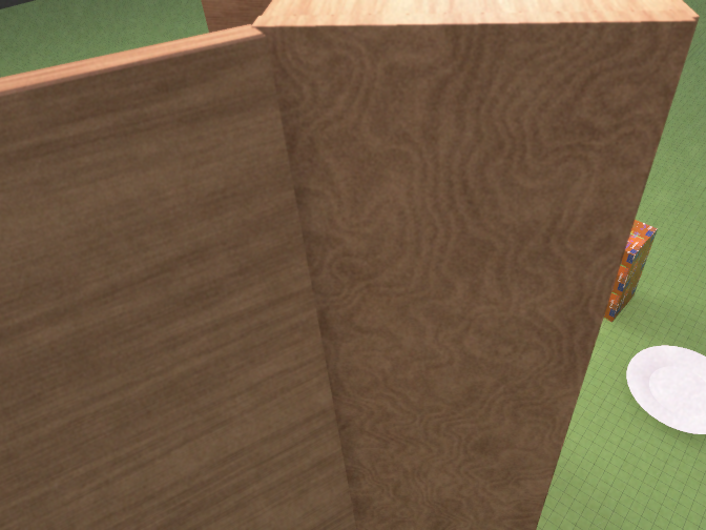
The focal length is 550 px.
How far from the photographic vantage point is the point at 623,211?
0.239 meters

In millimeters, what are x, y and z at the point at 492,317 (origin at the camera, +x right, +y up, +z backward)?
(75, -28, -293)

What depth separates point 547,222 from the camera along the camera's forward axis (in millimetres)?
248

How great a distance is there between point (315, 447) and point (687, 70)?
2.020m

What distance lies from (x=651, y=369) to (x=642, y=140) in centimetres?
84.2

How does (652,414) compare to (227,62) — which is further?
(652,414)

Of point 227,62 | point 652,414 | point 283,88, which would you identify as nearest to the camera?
point 227,62

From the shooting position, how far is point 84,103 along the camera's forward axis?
18.7 centimetres

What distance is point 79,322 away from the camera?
0.232 metres

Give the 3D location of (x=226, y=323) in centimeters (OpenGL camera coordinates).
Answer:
(-6.0, -2.8, -27.0)

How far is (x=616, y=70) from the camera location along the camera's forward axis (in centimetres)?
19.9

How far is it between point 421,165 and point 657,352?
0.887m

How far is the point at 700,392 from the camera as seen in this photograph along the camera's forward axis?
2.879 ft

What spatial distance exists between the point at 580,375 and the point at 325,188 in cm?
19.0

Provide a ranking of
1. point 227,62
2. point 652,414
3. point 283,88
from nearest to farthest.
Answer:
point 227,62
point 283,88
point 652,414

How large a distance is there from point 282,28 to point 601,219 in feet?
0.519

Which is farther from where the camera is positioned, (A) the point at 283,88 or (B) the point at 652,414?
(B) the point at 652,414

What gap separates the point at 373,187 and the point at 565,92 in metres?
0.089

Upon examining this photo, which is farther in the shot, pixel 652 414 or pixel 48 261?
pixel 652 414

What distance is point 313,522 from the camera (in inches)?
16.79

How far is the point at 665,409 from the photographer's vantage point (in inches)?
33.80

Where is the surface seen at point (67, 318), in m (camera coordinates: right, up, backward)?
(-0.112, -0.021, -0.229)

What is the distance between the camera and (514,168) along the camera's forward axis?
23.1 cm
